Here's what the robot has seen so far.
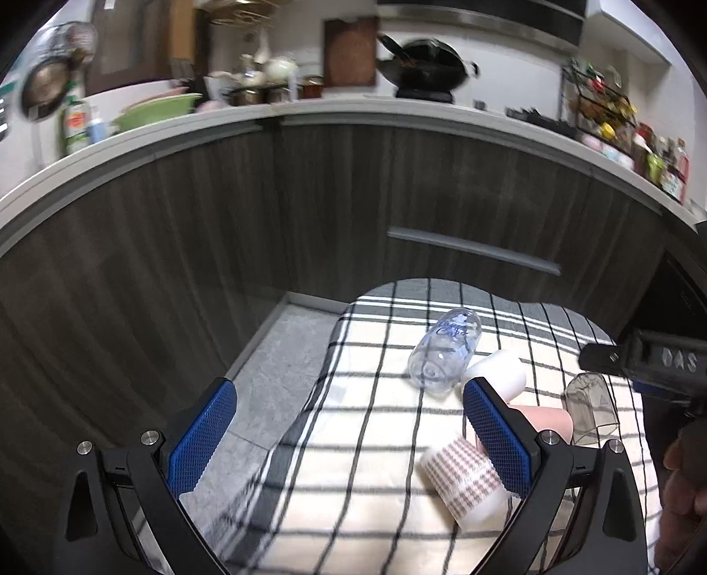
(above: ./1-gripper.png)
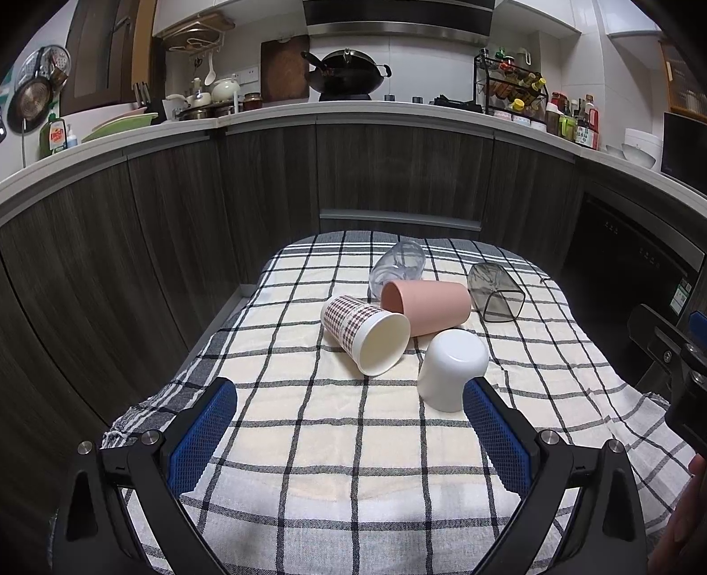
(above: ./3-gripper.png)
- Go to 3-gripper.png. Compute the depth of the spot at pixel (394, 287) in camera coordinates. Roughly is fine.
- 335 mm
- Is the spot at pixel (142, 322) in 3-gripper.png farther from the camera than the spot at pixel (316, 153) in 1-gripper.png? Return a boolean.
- false
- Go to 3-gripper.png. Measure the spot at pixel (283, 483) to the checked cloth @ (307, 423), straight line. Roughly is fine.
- 66 mm
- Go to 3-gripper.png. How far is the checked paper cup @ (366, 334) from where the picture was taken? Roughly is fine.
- 257 mm
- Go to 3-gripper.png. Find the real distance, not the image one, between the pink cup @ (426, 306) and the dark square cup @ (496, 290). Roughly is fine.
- 119 mm
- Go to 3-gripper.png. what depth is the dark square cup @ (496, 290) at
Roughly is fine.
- 344 mm
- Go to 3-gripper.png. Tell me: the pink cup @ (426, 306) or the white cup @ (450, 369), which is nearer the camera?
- the white cup
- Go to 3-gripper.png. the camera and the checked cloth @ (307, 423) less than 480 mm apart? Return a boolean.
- true
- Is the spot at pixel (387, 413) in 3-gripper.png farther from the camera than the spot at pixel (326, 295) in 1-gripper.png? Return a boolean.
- false
